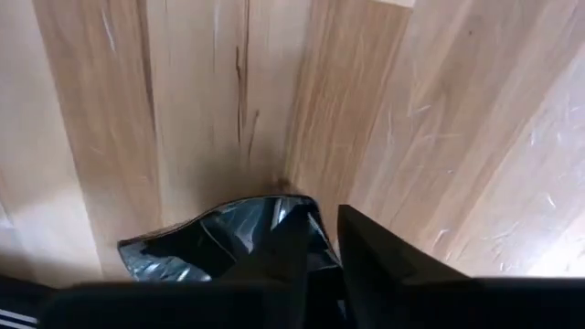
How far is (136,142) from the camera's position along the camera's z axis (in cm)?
13.0

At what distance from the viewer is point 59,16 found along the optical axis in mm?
107

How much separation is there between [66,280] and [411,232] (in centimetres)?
21.5

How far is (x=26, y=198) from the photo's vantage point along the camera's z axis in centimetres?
15.8

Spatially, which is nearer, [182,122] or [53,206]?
[182,122]

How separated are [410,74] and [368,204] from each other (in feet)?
0.187

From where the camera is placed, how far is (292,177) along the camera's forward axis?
0.129 metres

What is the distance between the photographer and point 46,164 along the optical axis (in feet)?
0.471

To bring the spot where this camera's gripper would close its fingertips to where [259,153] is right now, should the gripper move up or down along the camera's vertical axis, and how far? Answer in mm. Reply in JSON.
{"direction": "up", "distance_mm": 24}

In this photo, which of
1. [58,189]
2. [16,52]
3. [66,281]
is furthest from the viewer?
[66,281]

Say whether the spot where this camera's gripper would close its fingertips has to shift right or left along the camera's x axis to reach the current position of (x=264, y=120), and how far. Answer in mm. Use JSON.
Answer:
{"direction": "left", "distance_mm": 24}

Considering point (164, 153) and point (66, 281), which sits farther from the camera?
point (66, 281)

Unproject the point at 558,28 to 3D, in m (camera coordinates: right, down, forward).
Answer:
(0.080, -0.042, 0.090)

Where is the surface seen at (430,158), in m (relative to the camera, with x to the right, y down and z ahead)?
(0.053, -0.003, 0.116)

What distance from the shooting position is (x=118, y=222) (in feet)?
0.515

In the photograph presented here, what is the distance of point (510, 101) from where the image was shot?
10.2 cm

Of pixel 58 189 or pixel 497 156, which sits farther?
pixel 58 189

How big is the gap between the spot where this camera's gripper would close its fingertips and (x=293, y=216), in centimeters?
2.0

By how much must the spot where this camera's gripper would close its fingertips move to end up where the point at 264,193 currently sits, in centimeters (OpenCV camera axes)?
(-2.6, -0.6, 2.6)

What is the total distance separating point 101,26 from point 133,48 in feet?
0.044

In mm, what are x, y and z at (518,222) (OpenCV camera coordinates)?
(95, 25, 125)

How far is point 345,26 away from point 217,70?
0.049 m

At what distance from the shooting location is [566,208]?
0.392ft

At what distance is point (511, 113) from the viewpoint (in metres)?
0.104

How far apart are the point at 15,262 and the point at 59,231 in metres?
0.055

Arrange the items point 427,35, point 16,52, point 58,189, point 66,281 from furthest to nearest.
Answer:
point 66,281, point 58,189, point 16,52, point 427,35

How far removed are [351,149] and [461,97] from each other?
43mm
